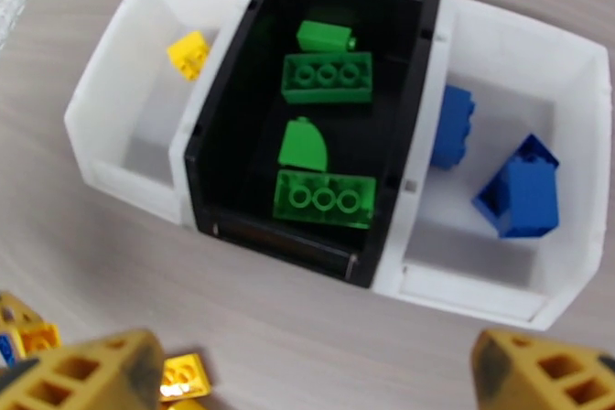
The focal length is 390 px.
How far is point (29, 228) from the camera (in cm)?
31.0
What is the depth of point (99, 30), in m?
0.363
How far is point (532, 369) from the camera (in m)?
0.065
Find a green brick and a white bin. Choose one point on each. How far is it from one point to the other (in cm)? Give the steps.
Green brick: at (330, 199), depth ≈ 25.2 cm
White bin: at (133, 110), depth ≈ 30.3 cm
Gap in the image plane ≈ 18.5 cm
Depth gap = 30.3 - 25.2 = 5.1 cm
Distance = √(gap in the image plane² + depth gap²) = √(18.5² + 5.1²) = 19.2 cm
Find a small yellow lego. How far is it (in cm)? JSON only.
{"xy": [183, 375], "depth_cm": 24.3}
